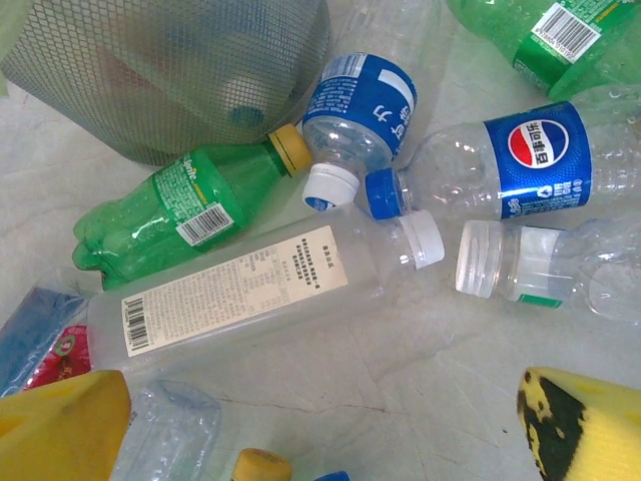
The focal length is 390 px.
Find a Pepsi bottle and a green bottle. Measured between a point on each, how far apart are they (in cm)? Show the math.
Pepsi bottle: at (566, 154), depth: about 19.0 cm
Green bottle: at (196, 202), depth: about 23.2 cm
Offset across the image: about 19.3 cm
Depth offset = 23.2 - 19.0 = 4.2 cm
Distance = sqrt(offset across the image^2 + depth offset^2) = sqrt(19.3^2 + 4.2^2) = 19.8 cm
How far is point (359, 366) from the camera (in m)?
0.24
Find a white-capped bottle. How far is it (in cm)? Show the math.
Location: (362, 107)
Opposite edges: (320, 80), (409, 119)
Apparent size = sqrt((409 - 320)^2 + (119 - 80)^2) = 97 px
True size: about 5.9 cm
Distance from the camera = focal length * true size / apparent size = 390 * 5.9 / 97 = 23.7 cm
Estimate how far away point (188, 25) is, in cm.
18.4
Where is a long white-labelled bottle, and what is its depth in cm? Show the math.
Location: (331, 263)
Opposite edges: (89, 341), (437, 232)
Apparent size = sqrt((437 - 89)^2 + (341 - 232)^2) = 365 px
True size: about 20.3 cm
Distance from the camera = focal length * true size / apparent size = 390 * 20.3 / 365 = 21.7 cm
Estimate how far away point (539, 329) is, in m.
0.22
